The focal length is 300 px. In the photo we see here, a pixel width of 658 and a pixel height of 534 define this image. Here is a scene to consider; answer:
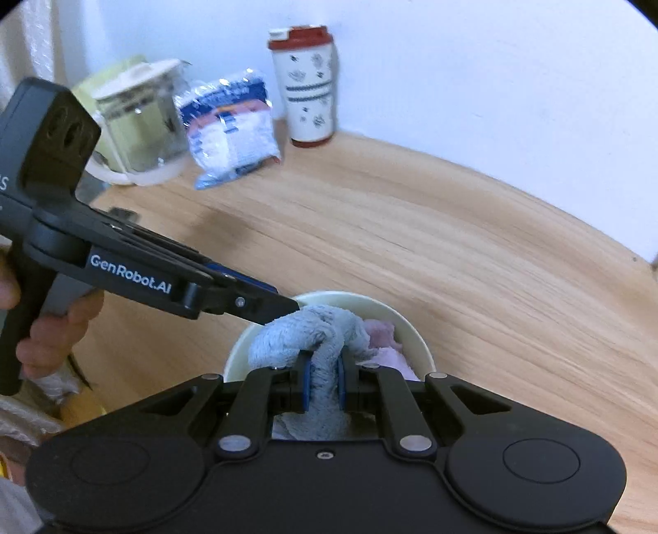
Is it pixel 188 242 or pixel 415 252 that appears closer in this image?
pixel 415 252

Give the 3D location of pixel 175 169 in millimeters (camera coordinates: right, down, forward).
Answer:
(-232, -185, 425)

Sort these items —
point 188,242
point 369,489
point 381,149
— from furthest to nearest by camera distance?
point 381,149 > point 188,242 > point 369,489

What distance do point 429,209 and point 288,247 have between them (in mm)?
166

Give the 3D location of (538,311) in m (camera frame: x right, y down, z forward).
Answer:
(0.206, 0.026, 0.235)

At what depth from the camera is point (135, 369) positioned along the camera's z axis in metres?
0.24

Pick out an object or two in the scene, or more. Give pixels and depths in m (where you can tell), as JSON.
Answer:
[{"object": "plastic packet", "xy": [230, 127], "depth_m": 0.361}, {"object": "glass jar", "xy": [140, 123]}, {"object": "patterned tumbler", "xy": [311, 86], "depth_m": 0.348}, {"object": "cream bowl", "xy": [413, 331]}]

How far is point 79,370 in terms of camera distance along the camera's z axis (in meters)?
0.25

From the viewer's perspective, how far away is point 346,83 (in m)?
0.38

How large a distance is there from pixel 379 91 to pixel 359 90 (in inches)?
1.30

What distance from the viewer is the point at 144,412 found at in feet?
0.21

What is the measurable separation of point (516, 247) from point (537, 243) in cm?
3.4

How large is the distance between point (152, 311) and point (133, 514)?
0.29 m

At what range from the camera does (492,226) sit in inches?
12.01

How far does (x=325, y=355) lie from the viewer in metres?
0.12

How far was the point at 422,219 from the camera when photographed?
320mm

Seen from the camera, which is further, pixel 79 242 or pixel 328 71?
pixel 328 71

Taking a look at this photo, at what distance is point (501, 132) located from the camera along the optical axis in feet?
1.00
